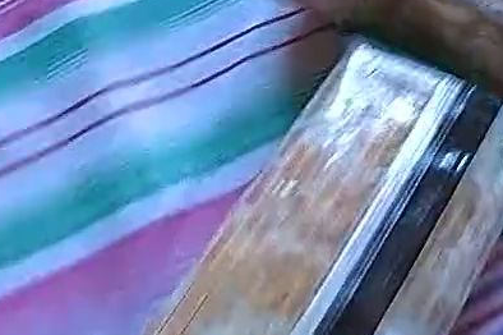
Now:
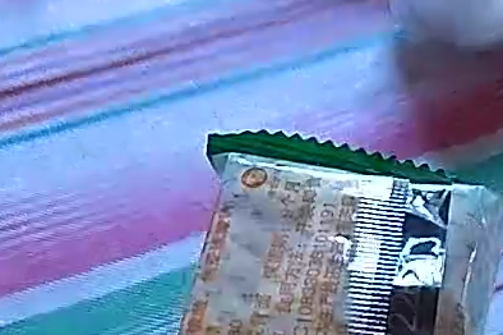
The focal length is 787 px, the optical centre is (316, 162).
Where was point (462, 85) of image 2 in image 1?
out of view
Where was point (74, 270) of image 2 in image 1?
out of view
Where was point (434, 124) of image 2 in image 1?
out of view
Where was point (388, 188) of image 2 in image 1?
out of view
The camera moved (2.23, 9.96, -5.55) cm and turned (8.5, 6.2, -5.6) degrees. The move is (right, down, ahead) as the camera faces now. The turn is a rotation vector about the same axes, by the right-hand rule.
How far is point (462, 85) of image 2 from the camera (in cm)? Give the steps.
Match in image 1: out of view, so can't triangulate
Depth by eye ≈ 21.2 cm
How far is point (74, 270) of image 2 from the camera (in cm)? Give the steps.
Match in image 1: out of view, so can't triangulate
Depth by eye ≈ 16.0 cm
